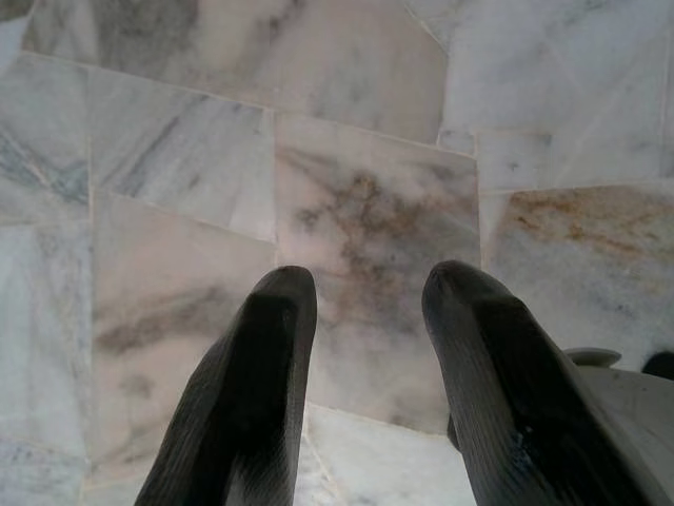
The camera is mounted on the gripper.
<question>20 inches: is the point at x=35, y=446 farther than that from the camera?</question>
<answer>yes</answer>
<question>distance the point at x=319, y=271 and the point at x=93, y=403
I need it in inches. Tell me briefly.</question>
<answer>18.5 inches or so.</answer>
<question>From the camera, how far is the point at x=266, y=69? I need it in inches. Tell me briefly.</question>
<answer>Estimated at 28.8 inches.</answer>
